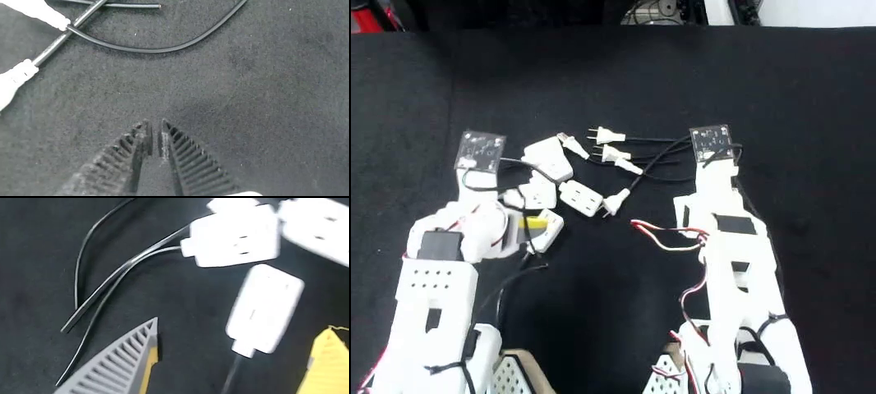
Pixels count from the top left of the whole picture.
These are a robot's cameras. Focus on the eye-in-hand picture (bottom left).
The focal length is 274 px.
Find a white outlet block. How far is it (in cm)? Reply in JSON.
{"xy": [264, 306], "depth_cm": 18.3}
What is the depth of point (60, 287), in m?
0.196
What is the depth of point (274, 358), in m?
0.182
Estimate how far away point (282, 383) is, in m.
0.181
